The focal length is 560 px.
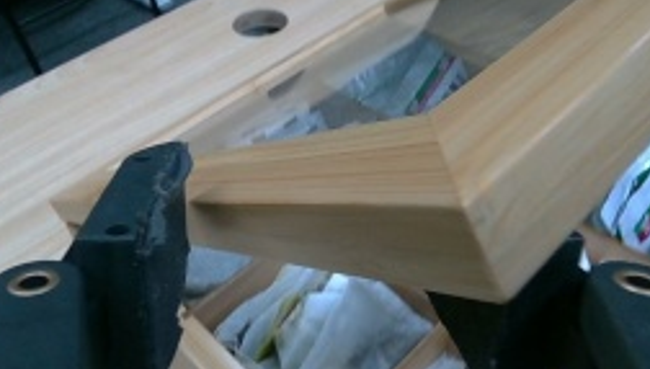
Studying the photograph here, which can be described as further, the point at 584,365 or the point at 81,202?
the point at 81,202

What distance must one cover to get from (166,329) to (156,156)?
0.112 ft

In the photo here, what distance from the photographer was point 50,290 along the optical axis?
69 millimetres

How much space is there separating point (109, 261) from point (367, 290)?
14.4 centimetres

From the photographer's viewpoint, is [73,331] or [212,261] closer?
[73,331]

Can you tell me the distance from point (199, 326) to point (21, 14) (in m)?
2.132

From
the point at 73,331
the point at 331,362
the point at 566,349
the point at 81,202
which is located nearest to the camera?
the point at 73,331

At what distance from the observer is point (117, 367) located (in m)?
0.080

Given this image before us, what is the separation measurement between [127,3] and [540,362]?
84.67 inches

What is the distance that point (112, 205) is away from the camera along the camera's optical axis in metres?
0.086

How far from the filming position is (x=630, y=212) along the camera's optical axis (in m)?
0.235

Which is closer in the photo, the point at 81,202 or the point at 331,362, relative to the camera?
the point at 331,362

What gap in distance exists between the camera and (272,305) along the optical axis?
0.214 meters

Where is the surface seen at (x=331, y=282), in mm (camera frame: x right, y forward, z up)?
(2, 220, -38)

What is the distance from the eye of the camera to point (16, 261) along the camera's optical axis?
314 mm

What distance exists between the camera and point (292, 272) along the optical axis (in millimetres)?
222

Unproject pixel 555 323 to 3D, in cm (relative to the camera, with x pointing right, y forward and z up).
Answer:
(3.4, 8.6, -2.1)

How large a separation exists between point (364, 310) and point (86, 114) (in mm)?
303

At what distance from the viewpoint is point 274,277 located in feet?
0.746

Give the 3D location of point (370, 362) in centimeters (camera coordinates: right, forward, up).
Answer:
(1.6, 20.6, -6.5)

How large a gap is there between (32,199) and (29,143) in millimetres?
63

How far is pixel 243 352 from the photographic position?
0.203m

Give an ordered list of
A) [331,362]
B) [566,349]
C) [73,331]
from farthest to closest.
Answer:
1. [331,362]
2. [566,349]
3. [73,331]
